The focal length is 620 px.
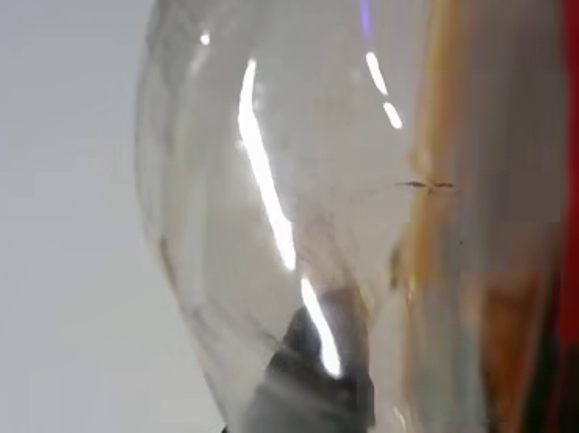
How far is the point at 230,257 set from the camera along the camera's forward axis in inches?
7.85

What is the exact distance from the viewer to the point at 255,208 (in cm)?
19.9

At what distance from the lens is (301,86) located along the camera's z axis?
0.20m

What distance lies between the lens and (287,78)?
20.6cm

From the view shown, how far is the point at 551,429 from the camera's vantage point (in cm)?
6.9

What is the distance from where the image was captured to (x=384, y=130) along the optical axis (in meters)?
0.20

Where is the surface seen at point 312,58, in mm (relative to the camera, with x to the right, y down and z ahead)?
(8, -52, 207)

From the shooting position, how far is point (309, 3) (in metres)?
0.21

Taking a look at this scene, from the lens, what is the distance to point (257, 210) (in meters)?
0.20

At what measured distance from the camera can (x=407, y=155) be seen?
191 mm
